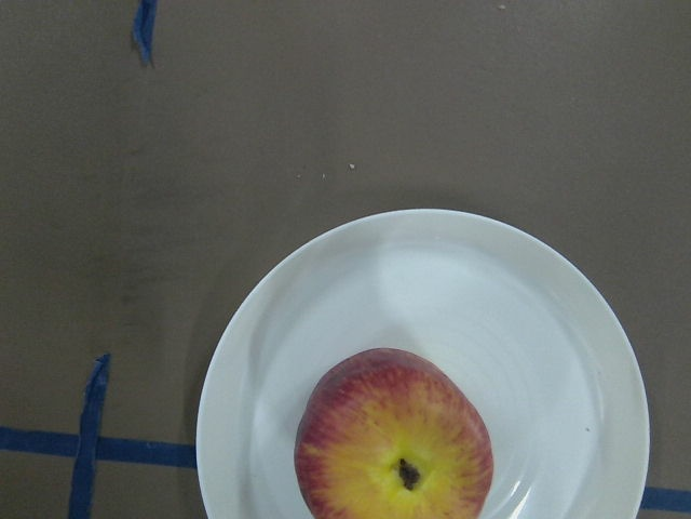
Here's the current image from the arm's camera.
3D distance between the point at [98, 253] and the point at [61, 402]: 6.5cm.
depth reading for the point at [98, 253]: 21.4cm.
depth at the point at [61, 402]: 21.1cm.
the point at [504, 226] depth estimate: 20.1cm.
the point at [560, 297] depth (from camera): 20.8cm.
